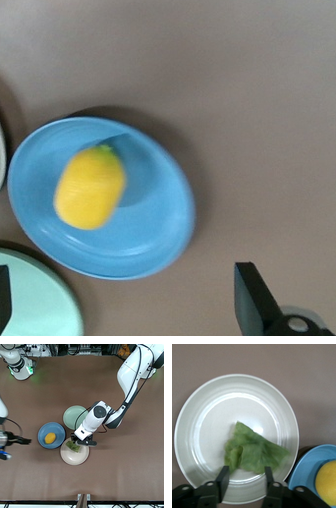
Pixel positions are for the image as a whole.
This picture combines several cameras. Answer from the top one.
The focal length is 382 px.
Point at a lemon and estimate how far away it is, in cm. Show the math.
Pixel: (89, 189)
Endpoints: (71, 226), (110, 148)
Size in the image = √((110 − 71)² + (226 − 148)²) = 87 px
True size ≈ 8.1 cm
Distance from the camera = focal length × true size ÷ size in the image = 382 × 8.1 ÷ 87 = 35.6 cm
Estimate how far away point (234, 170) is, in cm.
38.0
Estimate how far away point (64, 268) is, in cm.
48.2
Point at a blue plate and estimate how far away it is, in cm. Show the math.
Pixel: (146, 218)
Endpoints: (34, 131), (168, 265)
Size in the image = √((168 − 34)² + (265 − 131)²) = 190 px
True size ≈ 20.0 cm
Distance from the camera = focal length × true size ÷ size in the image = 382 × 20.0 ÷ 190 = 40.2 cm
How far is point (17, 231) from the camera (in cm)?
47.3
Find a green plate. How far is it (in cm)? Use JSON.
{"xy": [29, 316], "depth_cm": 51.4}
